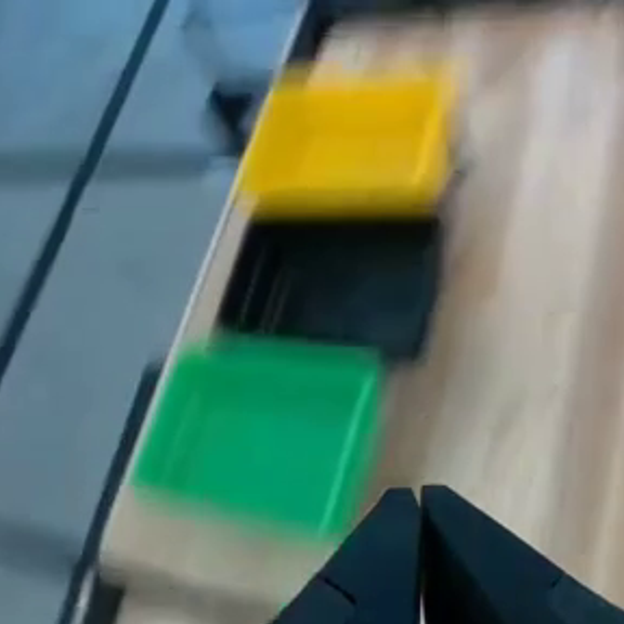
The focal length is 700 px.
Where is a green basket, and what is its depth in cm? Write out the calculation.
Position in the image: (258, 451)
Endpoints: (238, 519), (286, 343)
Span in pixels = sqrt((286 - 238)**2 + (519 - 343)**2) = 182 px
True span ~ 12.7 cm
Distance = focal length * true span / span in pixels = 700 * 12.7 / 182 = 48.8 cm
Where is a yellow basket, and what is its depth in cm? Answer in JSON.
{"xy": [349, 141], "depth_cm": 58.4}
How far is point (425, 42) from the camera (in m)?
0.708
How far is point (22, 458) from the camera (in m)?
1.821
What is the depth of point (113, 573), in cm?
54.2
